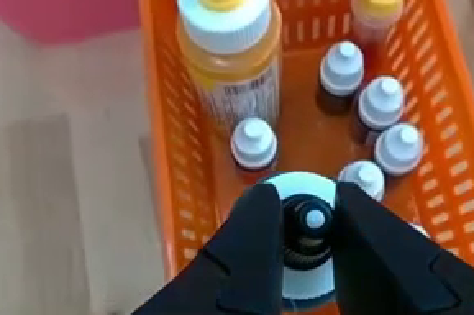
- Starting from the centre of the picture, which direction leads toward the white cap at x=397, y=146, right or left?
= right
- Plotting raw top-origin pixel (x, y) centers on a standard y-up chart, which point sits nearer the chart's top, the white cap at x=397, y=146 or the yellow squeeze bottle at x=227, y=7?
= the white cap
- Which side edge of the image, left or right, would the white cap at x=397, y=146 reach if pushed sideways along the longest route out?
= left
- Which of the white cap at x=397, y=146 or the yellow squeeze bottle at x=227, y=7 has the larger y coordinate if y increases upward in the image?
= the yellow squeeze bottle
